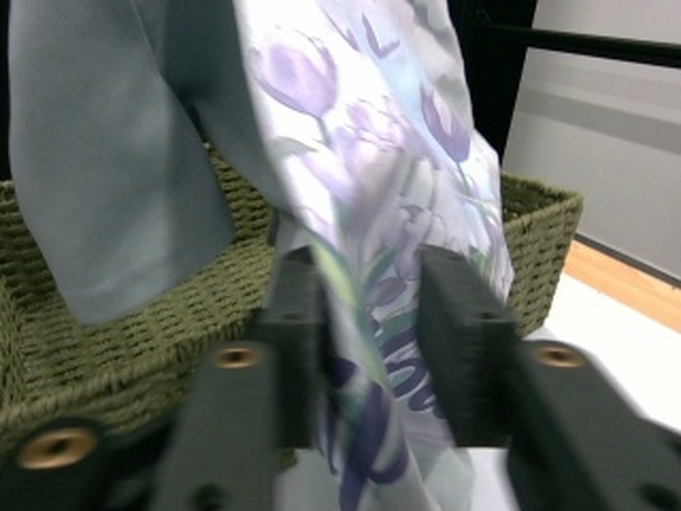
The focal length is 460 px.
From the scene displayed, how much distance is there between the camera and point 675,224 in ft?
4.342

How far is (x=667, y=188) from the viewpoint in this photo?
1.310 meters

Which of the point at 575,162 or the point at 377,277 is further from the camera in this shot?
the point at 575,162

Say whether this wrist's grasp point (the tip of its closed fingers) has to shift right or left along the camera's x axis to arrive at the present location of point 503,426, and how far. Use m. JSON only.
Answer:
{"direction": "right", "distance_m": 0.021}

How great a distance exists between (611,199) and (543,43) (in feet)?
1.837

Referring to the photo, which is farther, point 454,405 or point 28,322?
point 28,322

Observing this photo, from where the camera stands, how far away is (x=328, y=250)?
0.315 ft

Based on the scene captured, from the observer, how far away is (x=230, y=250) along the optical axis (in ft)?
1.545

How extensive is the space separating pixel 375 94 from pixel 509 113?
4.656ft

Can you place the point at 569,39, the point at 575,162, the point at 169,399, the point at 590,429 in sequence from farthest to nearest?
the point at 575,162
the point at 569,39
the point at 169,399
the point at 590,429

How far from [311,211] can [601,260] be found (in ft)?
1.580

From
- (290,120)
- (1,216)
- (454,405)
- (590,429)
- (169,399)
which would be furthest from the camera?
(1,216)

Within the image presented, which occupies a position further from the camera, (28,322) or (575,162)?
(575,162)

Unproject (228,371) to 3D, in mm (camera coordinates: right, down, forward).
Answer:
(-16, 16, 64)

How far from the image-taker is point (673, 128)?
1255mm

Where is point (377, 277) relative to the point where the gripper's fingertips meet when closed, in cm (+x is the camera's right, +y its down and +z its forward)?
(0.3, 0.0, 1.3)

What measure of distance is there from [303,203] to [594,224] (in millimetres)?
1642

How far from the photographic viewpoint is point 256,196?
1.543ft

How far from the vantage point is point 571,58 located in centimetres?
141.4

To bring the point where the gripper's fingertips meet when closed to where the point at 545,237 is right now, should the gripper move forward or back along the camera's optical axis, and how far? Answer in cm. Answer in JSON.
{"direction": "forward", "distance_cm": 20.3}

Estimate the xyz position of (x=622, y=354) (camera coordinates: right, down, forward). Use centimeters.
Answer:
(21.5, 7.6, 35.5)

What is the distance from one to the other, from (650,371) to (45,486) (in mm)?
394

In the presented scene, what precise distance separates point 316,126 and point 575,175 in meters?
1.615

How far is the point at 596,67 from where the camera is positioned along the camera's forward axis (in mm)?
1363

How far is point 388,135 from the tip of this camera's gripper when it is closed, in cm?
4.2

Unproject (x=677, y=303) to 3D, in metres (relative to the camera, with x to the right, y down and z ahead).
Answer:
(0.306, 0.044, 0.424)

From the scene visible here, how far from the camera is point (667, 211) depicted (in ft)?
4.360
